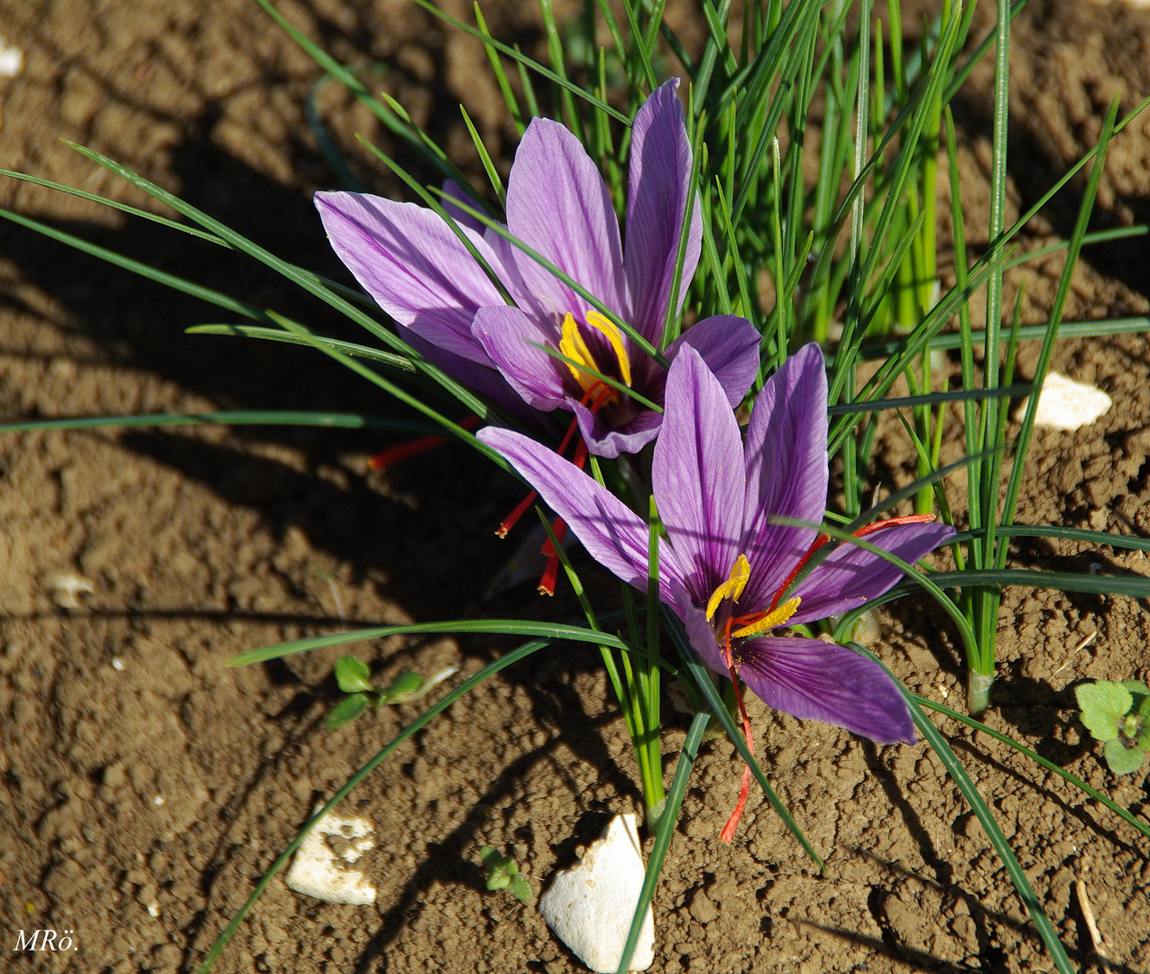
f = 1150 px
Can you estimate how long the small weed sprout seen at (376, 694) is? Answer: approx. 0.020 m
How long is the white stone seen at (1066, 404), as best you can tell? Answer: approx. 0.015 m
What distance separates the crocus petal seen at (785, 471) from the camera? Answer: approx. 0.132 m
